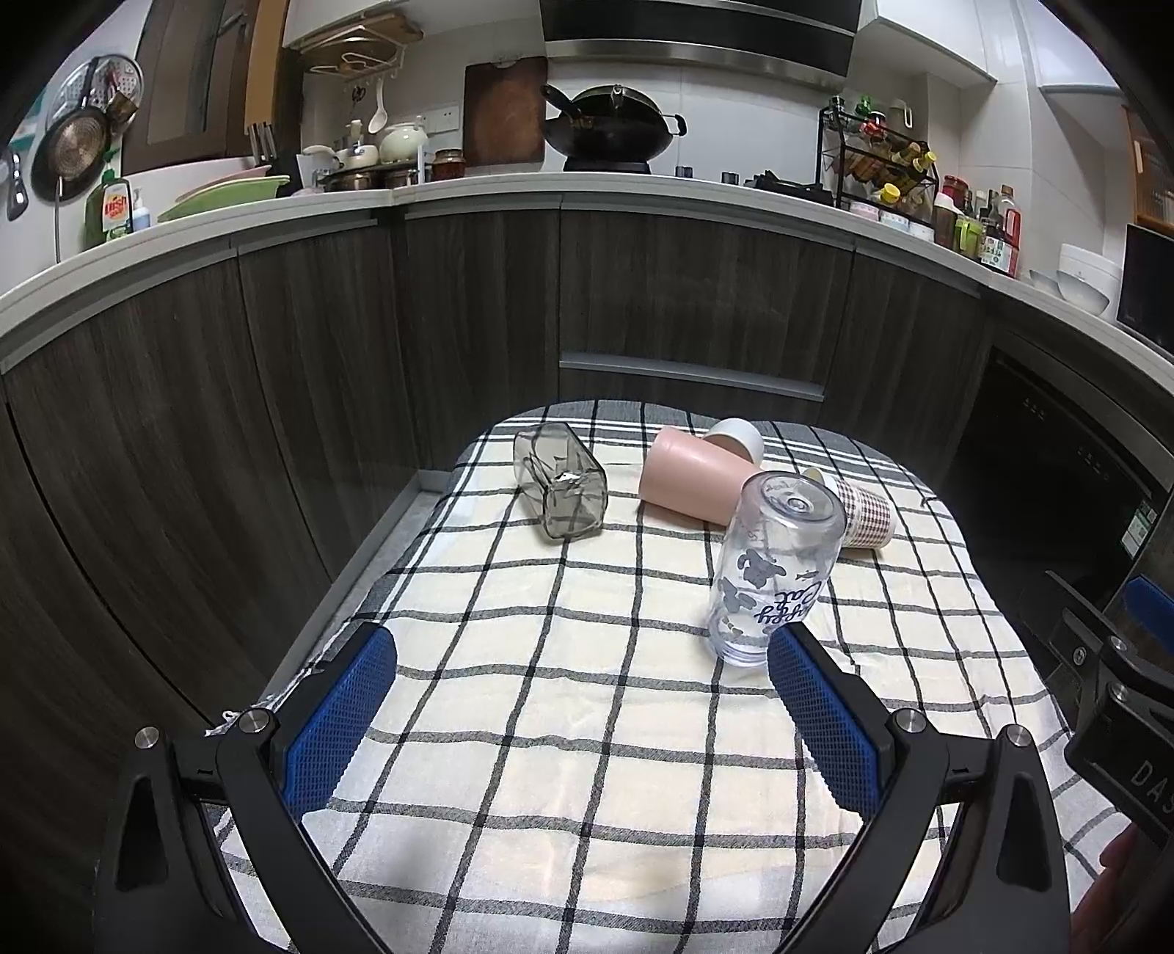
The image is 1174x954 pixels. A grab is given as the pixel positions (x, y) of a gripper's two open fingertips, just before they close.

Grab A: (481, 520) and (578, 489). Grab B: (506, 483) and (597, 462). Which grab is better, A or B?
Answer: B

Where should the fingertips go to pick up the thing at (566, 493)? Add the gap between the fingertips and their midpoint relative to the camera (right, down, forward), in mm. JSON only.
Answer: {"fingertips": [[515, 493], [614, 489]], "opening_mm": 86, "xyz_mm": [-15, -6, 386]}

